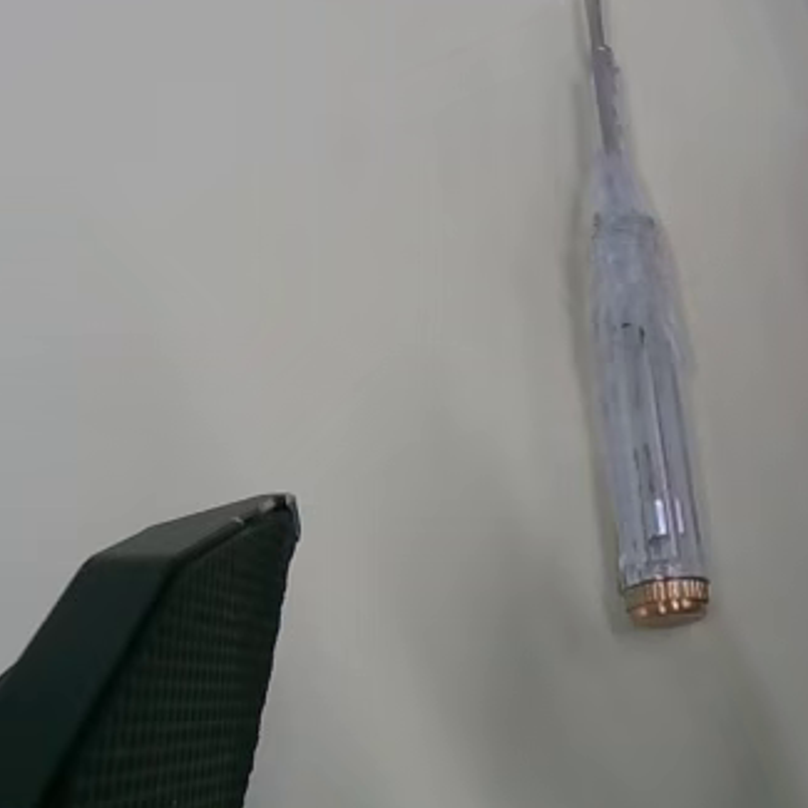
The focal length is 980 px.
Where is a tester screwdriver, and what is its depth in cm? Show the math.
Pixel: (642, 381)
Edge pixels: (591, 299), (675, 291)
Apparent size = √((675 - 591)² + (299 - 291)²) = 84 px
Real size ≈ 1.4 cm
Depth = focal length · real size / apparent size = 980 · 1.4 / 84 = 16.3 cm
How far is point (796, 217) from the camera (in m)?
0.175
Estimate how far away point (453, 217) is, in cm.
17.8
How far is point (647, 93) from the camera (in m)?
0.188
